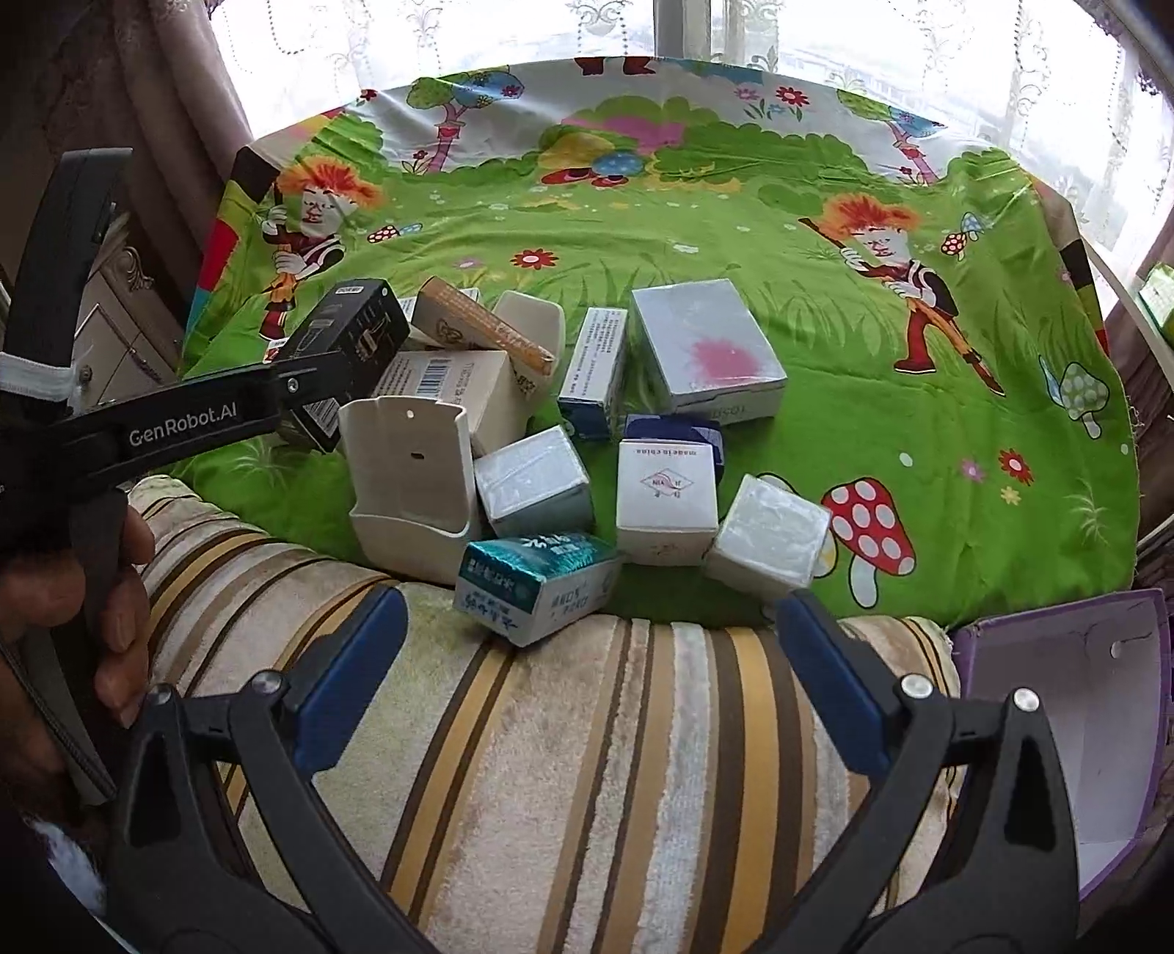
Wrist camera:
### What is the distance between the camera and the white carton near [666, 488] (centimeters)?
Roughly 18.0 cm.

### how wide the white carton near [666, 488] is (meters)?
Roughly 0.040 m.

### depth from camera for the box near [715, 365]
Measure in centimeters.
Roughly 22.3 cm.

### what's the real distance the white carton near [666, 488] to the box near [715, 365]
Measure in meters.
Roughly 0.080 m.

